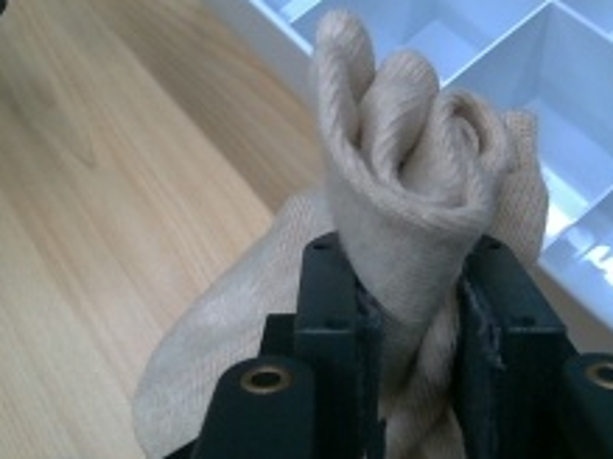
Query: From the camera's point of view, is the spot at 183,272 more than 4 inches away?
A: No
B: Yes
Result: B: Yes
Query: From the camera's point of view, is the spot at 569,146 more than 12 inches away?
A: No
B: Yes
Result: A: No
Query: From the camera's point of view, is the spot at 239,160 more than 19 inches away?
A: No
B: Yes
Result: A: No
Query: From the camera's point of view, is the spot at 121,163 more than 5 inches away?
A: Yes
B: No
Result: A: Yes
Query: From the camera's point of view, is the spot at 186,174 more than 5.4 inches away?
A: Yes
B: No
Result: A: Yes
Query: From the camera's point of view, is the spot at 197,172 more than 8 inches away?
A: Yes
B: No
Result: A: Yes
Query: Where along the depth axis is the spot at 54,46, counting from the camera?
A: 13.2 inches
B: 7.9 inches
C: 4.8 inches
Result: A: 13.2 inches
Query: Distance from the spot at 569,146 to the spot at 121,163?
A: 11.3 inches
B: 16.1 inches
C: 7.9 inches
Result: C: 7.9 inches
